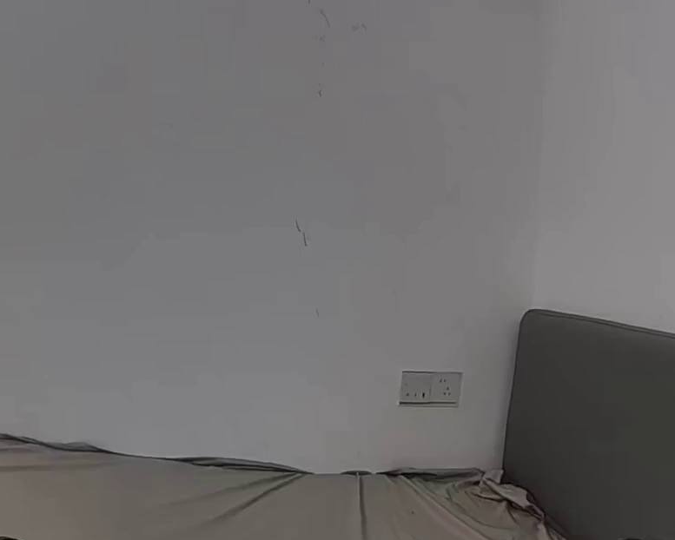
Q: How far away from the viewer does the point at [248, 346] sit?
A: Roughly 1.28 meters.
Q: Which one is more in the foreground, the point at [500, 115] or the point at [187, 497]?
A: The point at [187, 497] is closer to the camera.
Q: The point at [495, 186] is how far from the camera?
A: It's roughly 1.37 meters from the lens.
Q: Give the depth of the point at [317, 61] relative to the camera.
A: Depth: 1.30 meters.
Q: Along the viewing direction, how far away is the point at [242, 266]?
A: Roughly 1.28 meters from the viewpoint.
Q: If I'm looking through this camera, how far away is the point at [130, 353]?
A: The camera is 1.24 meters from the point at [130, 353].
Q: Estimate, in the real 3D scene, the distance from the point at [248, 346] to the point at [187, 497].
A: roughly 0.42 meters
